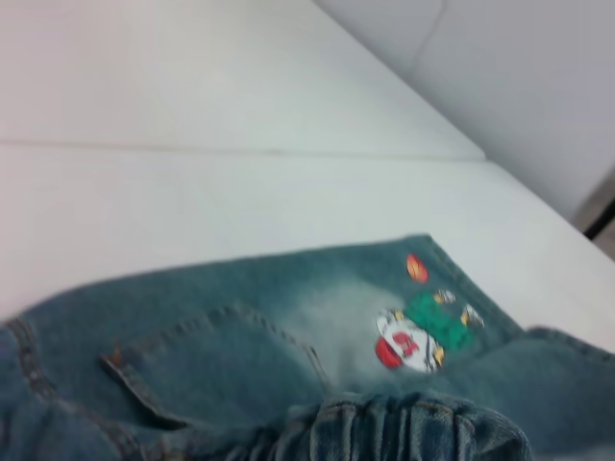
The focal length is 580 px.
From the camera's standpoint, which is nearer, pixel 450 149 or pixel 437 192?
pixel 437 192

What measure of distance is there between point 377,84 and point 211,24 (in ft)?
0.969

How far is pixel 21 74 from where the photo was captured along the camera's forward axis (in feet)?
1.677

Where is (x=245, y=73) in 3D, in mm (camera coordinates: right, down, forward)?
(-71, -205, 752)

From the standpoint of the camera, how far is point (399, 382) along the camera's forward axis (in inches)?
16.31

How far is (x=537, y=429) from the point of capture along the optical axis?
0.433m

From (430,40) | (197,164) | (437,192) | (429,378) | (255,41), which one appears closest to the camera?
(429,378)

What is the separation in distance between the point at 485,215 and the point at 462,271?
185 millimetres

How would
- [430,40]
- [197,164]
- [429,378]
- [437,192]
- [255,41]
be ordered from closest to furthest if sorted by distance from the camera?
[429,378] → [197,164] → [437,192] → [255,41] → [430,40]

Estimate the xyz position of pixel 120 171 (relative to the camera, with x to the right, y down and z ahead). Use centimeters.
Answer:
(-14.3, -5.0, 46.8)

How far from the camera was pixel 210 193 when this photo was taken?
0.501m

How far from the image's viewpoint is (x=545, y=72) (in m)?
0.915

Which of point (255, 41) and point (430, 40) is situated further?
point (430, 40)

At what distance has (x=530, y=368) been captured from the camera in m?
0.477

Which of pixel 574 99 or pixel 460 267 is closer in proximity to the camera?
pixel 460 267

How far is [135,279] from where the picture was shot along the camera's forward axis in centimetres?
34.3

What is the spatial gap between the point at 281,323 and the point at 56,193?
0.595 feet

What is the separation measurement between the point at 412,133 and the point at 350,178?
25.7 cm

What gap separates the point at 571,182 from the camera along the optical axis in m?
0.911

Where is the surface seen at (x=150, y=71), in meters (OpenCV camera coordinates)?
(-0.161, -0.174, 0.630)

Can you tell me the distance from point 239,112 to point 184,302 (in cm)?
34.4

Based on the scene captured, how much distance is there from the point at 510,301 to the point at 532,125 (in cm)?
44.6

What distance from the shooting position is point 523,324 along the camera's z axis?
0.572 metres
